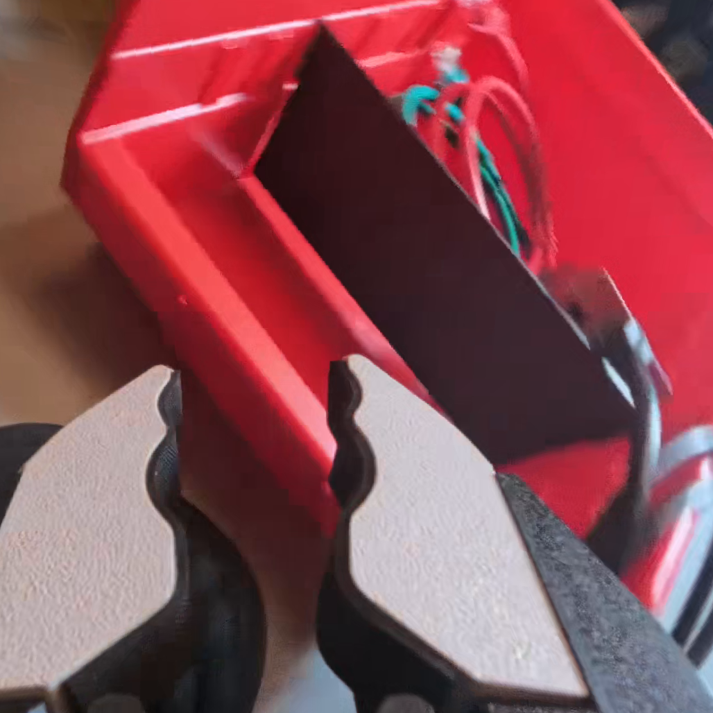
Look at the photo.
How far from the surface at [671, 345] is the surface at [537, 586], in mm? Approximately 280 millimetres
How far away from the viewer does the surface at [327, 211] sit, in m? Approximately 0.259 metres
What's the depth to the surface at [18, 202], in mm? Approximately 204 millimetres
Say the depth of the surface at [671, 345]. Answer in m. Approximately 0.322 metres
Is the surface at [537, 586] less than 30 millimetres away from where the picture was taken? No
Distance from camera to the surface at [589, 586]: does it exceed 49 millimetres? Yes
